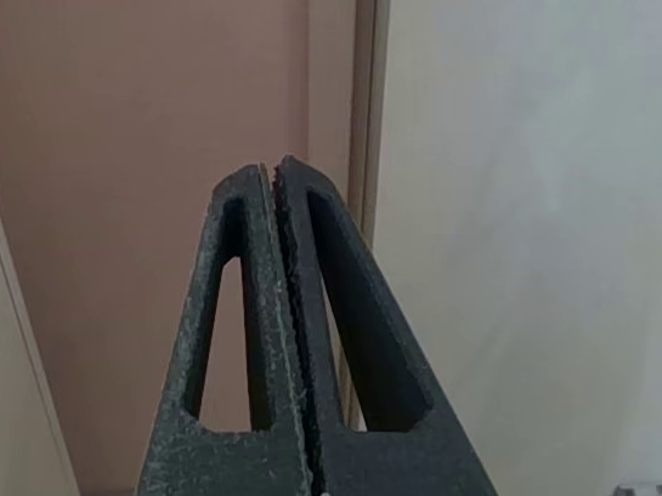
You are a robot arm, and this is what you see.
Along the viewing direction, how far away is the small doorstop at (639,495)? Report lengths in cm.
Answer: 90.7
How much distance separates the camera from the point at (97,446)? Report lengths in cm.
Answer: 84.5
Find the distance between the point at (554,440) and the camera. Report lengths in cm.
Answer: 85.3
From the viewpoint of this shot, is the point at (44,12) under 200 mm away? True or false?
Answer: False
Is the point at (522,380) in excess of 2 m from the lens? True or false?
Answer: False
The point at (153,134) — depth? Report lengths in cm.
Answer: 61.7
